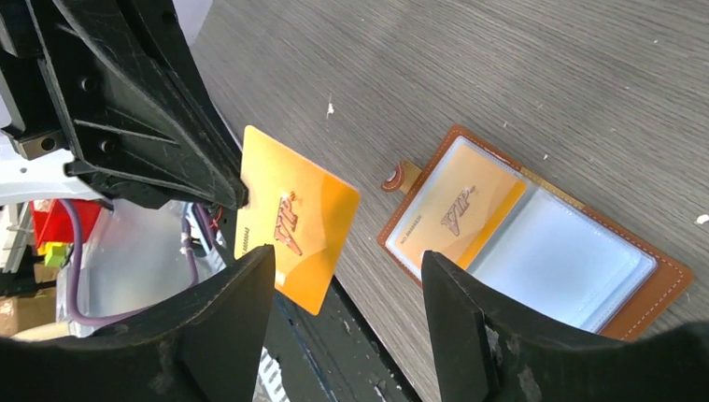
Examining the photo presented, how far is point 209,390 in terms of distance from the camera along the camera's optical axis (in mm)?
83

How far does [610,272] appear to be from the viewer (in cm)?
20.4

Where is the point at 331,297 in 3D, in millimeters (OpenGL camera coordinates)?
(-20, -82, -339)

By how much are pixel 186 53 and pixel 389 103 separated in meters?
0.184

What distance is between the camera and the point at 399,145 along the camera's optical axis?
315 mm

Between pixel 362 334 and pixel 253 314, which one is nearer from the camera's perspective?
pixel 253 314

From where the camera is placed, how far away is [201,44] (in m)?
0.563

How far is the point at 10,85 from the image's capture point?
16.2 centimetres

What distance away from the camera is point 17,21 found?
0.147 metres

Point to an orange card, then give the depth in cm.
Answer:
(454,214), 26.5 cm

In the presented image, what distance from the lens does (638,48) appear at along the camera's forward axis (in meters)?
0.220

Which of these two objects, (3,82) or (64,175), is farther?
(64,175)

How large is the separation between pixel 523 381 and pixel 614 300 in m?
0.177

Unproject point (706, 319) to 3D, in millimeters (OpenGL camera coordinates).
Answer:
(169, -57, -192)

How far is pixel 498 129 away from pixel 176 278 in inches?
17.11

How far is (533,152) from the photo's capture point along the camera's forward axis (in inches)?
9.76

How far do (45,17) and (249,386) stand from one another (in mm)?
151

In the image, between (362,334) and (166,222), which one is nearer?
(362,334)
